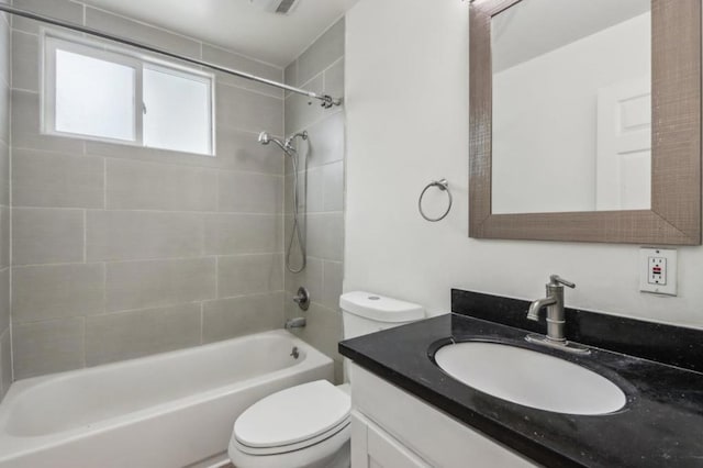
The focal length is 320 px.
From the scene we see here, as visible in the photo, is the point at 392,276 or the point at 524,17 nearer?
the point at 524,17

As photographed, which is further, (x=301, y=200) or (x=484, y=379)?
(x=301, y=200)

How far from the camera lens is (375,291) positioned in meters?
1.68

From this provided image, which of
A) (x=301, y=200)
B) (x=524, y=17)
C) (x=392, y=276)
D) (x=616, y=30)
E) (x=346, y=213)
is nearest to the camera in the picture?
(x=616, y=30)

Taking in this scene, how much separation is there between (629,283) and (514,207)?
1.24 ft

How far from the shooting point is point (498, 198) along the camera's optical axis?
45.1 inches

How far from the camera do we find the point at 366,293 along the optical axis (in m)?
1.62

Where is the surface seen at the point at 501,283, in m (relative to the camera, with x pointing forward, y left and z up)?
(1.14, -0.53, -0.18)

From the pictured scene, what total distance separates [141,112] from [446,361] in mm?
2226

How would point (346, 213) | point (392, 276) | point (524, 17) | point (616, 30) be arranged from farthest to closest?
point (346, 213) → point (392, 276) → point (524, 17) → point (616, 30)

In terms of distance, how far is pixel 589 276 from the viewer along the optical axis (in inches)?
36.9

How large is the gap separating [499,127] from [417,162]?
38 centimetres

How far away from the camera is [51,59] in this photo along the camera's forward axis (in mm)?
1770

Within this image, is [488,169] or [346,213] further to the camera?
[346,213]

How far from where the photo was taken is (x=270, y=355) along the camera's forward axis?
7.74 ft

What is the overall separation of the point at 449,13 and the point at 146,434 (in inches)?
85.2

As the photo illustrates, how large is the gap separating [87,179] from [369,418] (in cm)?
197

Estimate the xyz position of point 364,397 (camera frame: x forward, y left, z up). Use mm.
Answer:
(879, -34, -444)

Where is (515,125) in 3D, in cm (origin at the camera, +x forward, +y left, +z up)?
(110, -56, 37)

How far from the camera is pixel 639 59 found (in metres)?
0.85

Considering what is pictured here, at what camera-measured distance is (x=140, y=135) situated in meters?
2.00

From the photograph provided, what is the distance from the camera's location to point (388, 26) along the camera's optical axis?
1.58 m

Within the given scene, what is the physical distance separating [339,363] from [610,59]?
181 centimetres
